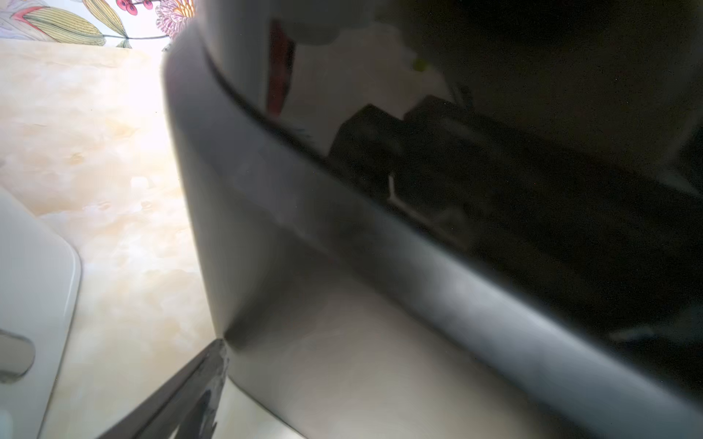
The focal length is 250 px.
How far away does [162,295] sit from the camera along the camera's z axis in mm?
180

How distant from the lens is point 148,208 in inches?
8.33

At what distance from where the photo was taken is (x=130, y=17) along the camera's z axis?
0.322m

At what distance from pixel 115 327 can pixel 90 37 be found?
0.372 m

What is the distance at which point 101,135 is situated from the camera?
236mm

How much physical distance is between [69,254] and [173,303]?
7.7cm

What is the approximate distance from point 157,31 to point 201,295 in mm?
369

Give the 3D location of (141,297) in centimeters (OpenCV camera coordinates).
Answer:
(-14.7, 5.6, 17.5)

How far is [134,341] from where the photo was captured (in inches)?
6.34

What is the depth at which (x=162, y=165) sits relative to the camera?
23.9 cm

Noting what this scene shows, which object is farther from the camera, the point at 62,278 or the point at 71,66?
the point at 71,66

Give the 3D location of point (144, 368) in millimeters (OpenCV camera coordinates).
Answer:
(-129, 92, 155)

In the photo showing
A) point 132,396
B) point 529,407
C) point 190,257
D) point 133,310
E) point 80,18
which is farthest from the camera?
point 80,18

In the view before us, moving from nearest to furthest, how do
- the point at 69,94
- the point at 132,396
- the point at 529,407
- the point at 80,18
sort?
the point at 529,407
the point at 132,396
the point at 69,94
the point at 80,18

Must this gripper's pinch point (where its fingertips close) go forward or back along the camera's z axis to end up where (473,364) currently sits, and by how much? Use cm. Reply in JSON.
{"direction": "back", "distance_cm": 4.1}

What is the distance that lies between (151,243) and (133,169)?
0.079m

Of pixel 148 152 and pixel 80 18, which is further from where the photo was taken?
pixel 80 18

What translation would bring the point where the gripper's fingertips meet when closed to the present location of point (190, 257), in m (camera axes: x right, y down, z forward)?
(-0.128, -0.017, 0.105)

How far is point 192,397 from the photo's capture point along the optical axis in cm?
7.3

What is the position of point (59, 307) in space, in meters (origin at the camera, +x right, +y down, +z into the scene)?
(-0.183, 0.056, 0.156)

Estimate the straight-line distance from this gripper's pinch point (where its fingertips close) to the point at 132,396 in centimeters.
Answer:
14.9

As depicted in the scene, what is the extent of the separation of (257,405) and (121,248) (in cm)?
15.0

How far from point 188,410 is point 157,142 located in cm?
26.3

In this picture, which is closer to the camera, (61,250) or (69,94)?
(61,250)

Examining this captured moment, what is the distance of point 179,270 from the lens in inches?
7.58

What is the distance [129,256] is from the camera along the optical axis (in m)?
0.187

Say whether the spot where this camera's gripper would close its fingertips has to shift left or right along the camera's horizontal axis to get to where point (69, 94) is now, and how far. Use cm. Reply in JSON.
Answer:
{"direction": "left", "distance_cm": 28.5}
